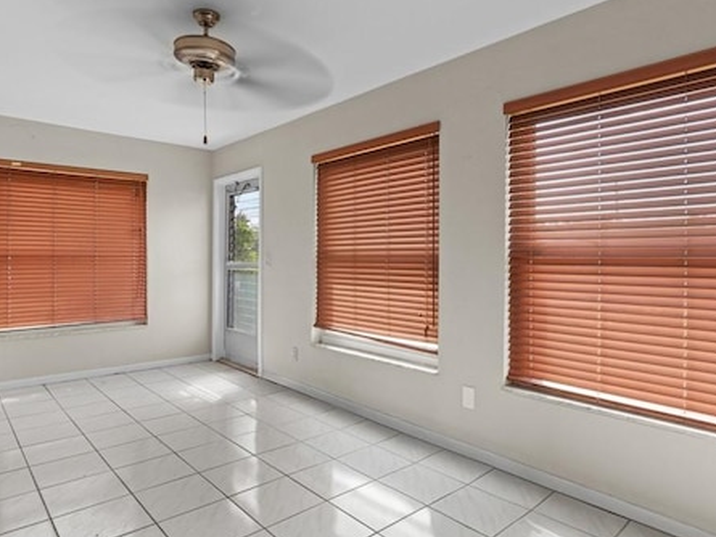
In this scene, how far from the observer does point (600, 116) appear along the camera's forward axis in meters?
2.47

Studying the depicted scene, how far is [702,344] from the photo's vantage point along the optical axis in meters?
2.18

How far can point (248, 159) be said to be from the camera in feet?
16.5

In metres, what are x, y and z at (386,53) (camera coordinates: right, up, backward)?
(0.18, 1.36, -3.03)

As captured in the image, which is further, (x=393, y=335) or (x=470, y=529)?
(x=393, y=335)

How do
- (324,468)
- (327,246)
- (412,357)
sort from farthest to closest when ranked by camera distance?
1. (327,246)
2. (412,357)
3. (324,468)

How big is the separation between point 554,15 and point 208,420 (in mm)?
3519

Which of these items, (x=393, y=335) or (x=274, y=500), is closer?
(x=274, y=500)

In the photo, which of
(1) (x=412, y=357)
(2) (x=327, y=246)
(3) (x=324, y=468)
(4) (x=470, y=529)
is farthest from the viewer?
(2) (x=327, y=246)

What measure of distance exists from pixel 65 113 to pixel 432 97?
128 inches

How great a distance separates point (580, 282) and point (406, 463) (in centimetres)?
148

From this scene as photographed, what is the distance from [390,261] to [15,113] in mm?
3582

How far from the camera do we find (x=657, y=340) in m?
2.31

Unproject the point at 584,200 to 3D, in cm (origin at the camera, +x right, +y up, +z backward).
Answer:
(118, 36, -253)

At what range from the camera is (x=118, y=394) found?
4.37m

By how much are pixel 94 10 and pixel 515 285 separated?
107 inches

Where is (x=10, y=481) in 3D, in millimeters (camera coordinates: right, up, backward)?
(-1925, -1178, -2707)

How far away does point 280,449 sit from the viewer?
3.19 metres

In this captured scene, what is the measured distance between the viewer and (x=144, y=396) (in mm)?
4329

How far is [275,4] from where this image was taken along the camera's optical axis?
2.40 metres

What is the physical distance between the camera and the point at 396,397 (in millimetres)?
3550

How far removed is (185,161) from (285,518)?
14.0 ft
